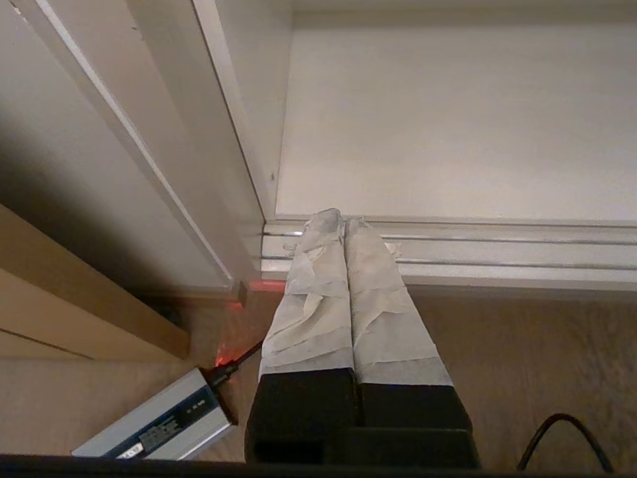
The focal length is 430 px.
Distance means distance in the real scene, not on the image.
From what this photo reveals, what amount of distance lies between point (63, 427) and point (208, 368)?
0.785 feet

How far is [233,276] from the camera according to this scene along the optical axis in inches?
26.38

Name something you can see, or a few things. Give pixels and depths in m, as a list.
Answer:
- power brick [158, 425]: 0.604 m

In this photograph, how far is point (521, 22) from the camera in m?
0.90

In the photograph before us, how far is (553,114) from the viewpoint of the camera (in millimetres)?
800

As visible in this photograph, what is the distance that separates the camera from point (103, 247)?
1.765 feet

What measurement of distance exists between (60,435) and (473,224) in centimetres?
73.6

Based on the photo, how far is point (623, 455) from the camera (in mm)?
628

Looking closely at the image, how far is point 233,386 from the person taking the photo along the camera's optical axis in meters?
0.67

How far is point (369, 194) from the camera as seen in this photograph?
73.9 cm

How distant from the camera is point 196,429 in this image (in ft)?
1.98

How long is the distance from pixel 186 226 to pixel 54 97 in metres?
0.21

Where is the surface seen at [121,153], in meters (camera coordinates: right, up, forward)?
(-0.167, 0.072, 0.354)

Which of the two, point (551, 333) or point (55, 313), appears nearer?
point (55, 313)

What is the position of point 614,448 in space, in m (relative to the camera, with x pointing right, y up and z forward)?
(0.426, -0.303, 0.632)

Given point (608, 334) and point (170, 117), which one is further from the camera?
point (608, 334)

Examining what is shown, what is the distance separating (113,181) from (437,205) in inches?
20.24

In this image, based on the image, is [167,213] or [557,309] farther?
[557,309]
